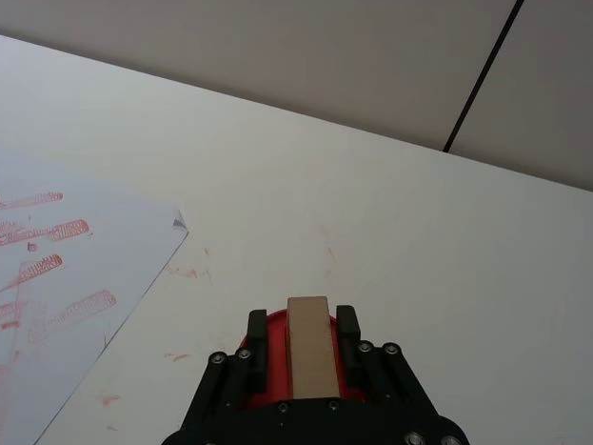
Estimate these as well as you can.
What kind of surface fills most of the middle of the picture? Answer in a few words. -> a white tabletop
Between the spot at pixel x=144, y=365 and the spot at pixel x=169, y=161, which is further from where the shot was taken? -> the spot at pixel x=169, y=161
What's nearer the camera in this picture, the spot at pixel x=127, y=334 or the spot at pixel x=253, y=221? -> the spot at pixel x=127, y=334
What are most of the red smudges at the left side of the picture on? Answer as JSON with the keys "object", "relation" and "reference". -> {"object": "red smudges", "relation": "on", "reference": "paper"}
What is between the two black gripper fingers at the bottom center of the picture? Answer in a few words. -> a light wooden block
Compared with the spot at pixel x=192, y=281, is the spot at pixel x=156, y=191 closer to the camera? (Y/N) -> N
distance from camera to the stamp located at x=309, y=352? -> approximately 14.7 cm
